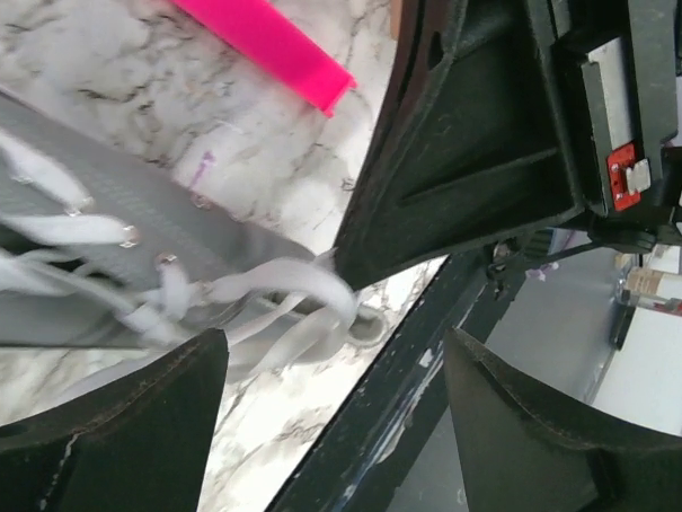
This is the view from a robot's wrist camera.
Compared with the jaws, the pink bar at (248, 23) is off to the left.
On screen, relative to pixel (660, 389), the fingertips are higher.
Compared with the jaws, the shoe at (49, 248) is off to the left.
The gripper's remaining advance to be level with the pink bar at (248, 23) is 14 cm.
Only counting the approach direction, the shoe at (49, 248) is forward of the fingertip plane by 2 cm.
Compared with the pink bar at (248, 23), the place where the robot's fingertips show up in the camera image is lower.
